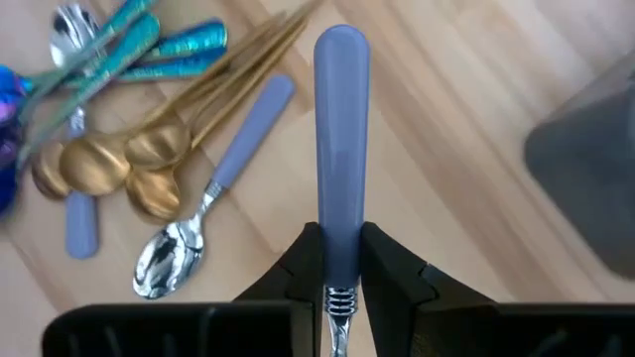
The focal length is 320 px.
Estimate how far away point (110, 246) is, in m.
0.21
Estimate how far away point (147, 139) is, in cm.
20.7
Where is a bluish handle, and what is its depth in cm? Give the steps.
Pixel: (342, 53)
Edge pixels: (341, 25), (341, 287)
Span in pixels = 287 - 25 = 262 px
Actual span: about 7.9 cm
Depth = focal length * actual span / span in pixels = 320 * 7.9 / 262 = 9.6 cm
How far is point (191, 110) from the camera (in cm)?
22.0
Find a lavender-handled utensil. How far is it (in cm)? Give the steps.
Pixel: (171, 256)
Edge pixels: (142, 296), (292, 95)
Span in pixels = sqrt((292 - 142)^2 + (296 - 95)^2) = 251 px
Actual span: about 15.8 cm
Depth = focal length * actual span / span in pixels = 320 * 15.8 / 251 = 20.1 cm
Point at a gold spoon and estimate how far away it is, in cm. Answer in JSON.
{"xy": [153, 191], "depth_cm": 20.6}
